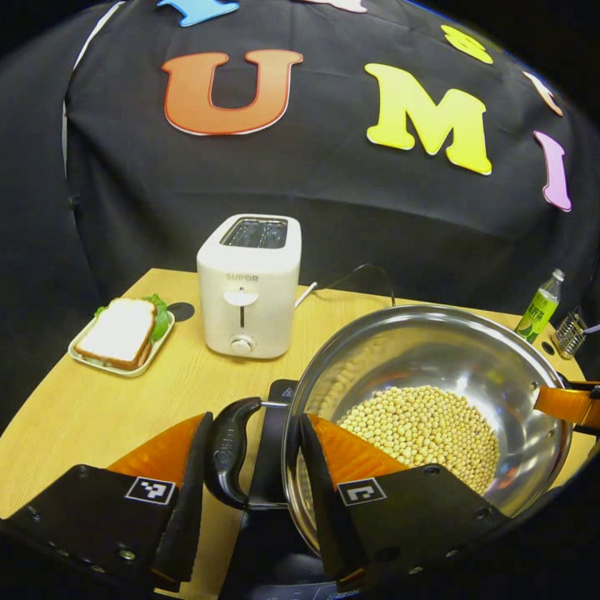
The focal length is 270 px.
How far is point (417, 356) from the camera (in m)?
0.21
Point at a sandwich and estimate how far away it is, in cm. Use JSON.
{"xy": [117, 342], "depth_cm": 29.7}
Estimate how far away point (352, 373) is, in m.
0.20
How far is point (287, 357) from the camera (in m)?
0.35
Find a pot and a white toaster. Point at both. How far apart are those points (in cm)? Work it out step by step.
Pot: at (410, 347), depth ~ 21.3 cm
White toaster: at (251, 251), depth ~ 27.3 cm
Gap in the image plane ~ 18.1 cm
Depth gap = 27.3 - 21.3 = 6.0 cm
Straight-line distance = sqrt(gap in the image plane**2 + depth gap**2) = sqrt(18.1**2 + 6.0**2) = 19.1 cm
